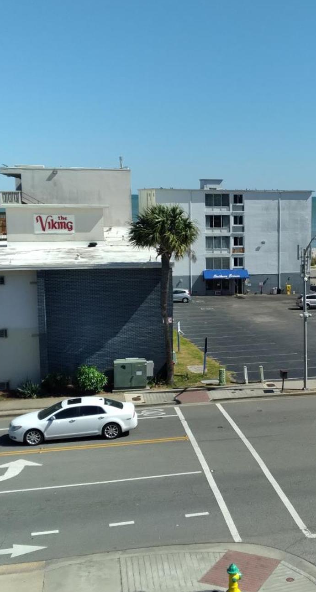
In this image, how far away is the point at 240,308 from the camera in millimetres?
53281

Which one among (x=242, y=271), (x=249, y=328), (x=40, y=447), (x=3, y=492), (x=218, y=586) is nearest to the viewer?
(x=218, y=586)

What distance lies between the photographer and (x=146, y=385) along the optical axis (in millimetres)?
26653

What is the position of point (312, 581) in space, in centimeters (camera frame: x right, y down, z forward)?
(303, 562, 1151)

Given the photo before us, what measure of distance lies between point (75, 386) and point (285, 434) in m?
10.2

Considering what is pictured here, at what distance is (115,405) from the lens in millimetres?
20855

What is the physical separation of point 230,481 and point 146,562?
14.9 feet

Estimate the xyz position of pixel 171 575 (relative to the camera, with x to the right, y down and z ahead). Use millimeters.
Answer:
(276, 5666, 11974)

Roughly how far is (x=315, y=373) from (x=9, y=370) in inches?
585

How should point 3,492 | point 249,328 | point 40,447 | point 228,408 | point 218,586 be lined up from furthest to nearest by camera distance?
point 249,328 → point 228,408 → point 40,447 → point 3,492 → point 218,586

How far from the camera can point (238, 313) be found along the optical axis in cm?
5011

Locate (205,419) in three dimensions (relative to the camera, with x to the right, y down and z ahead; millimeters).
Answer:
(1795, 4703, 22340)

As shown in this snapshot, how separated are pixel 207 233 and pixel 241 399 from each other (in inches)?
1572

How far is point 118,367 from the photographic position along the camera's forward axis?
26.4 m

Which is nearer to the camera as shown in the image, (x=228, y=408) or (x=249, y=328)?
(x=228, y=408)

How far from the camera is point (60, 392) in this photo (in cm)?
2597

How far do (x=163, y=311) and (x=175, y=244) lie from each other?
3.21 metres

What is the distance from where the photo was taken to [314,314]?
49.2m

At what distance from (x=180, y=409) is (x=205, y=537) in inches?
415

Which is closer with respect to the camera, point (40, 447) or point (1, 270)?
point (40, 447)

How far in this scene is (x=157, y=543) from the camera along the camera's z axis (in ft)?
43.5

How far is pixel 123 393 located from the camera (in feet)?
85.1

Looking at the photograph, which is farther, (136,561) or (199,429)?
(199,429)
